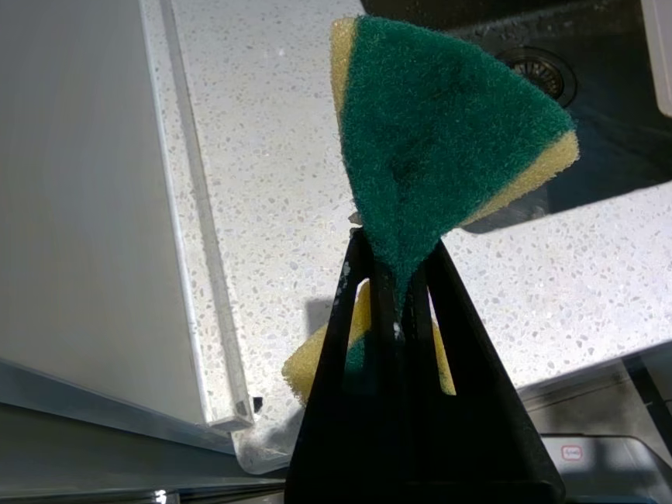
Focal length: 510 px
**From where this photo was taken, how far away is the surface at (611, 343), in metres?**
0.29 metres.

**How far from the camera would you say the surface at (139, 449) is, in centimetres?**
23 centimetres.

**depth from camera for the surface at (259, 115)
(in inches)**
15 inches.

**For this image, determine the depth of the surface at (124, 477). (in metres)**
0.22 metres.

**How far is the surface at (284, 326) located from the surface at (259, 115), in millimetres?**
171 millimetres.

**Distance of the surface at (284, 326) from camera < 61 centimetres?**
Yes.

